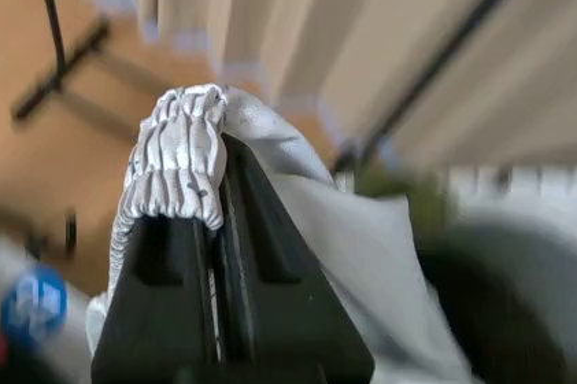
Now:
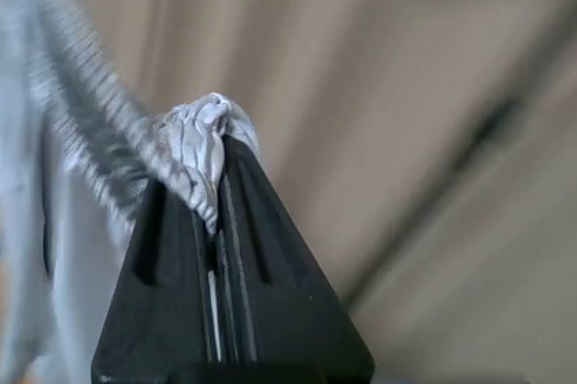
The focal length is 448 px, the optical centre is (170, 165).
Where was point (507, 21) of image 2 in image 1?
out of view
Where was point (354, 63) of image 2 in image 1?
out of view
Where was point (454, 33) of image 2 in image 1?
out of view
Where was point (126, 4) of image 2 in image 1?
out of view
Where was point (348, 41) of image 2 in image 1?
out of view
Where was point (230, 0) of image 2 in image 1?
out of view
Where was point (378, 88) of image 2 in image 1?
out of view
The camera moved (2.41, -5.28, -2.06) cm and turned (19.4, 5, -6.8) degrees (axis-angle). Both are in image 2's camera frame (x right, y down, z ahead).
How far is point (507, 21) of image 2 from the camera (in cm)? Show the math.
In image 1: out of view, so can't triangulate
Depth ≈ 55.4 cm
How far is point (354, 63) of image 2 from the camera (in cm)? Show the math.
In image 1: out of view, so can't triangulate
Depth ≈ 73.5 cm
